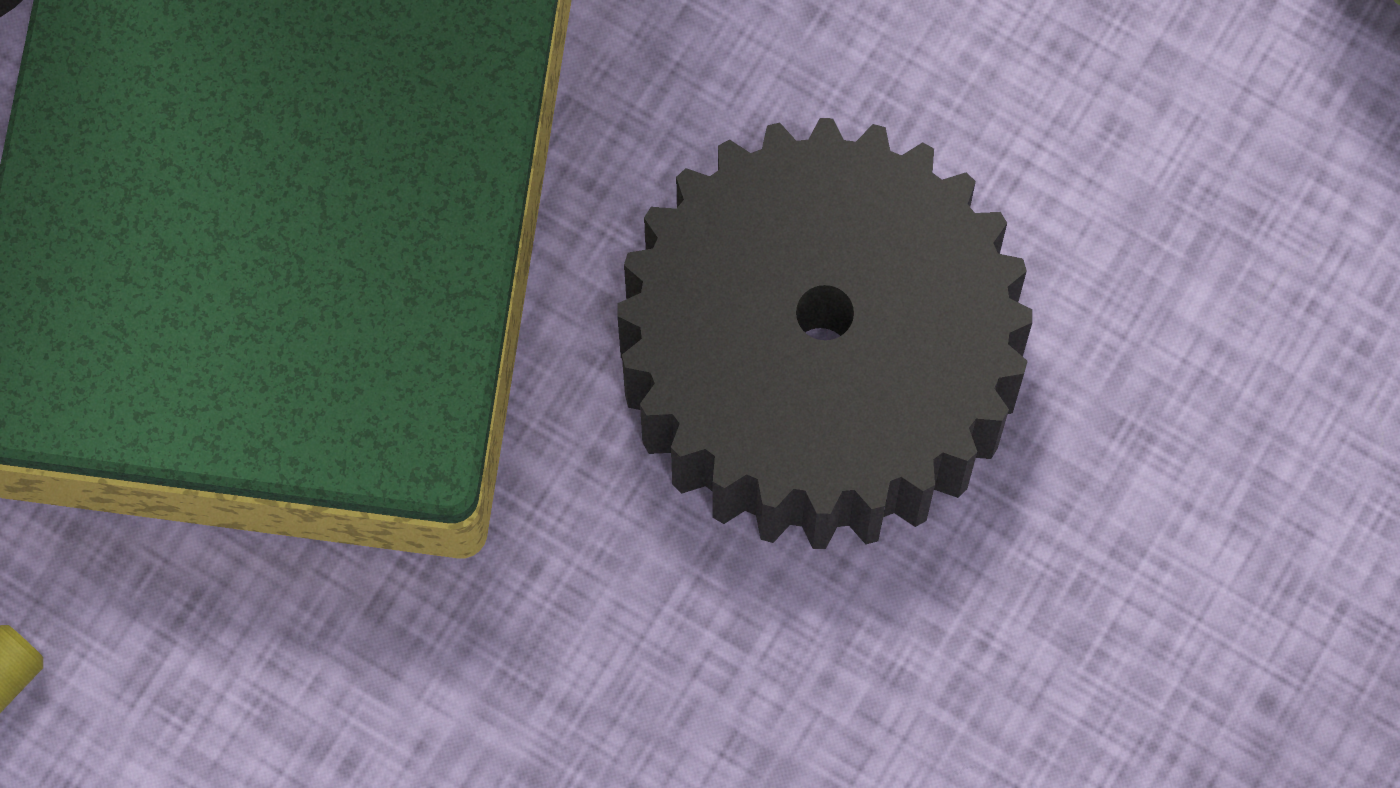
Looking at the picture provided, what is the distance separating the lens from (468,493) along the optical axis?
454mm

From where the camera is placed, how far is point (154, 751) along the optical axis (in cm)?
47.0

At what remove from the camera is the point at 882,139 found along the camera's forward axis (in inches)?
18.67

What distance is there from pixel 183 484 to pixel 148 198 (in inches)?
1.49

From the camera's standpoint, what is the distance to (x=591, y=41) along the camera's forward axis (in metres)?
0.498

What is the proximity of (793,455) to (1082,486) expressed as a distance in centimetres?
4.3

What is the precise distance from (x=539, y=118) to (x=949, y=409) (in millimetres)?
67

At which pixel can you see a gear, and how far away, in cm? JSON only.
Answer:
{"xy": [850, 277], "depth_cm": 46.9}

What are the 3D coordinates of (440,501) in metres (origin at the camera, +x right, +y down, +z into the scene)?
(-0.033, 0.014, 0.453)

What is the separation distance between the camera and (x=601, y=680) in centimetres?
47.3

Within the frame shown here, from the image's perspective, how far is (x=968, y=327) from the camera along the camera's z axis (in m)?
0.467

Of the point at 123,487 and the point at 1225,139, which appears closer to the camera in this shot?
the point at 123,487

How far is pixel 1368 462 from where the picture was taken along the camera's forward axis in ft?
1.578

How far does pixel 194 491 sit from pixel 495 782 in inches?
2.14

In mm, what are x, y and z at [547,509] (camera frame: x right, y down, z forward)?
(-20, 15, 479)

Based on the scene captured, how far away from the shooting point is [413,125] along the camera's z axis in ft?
1.534
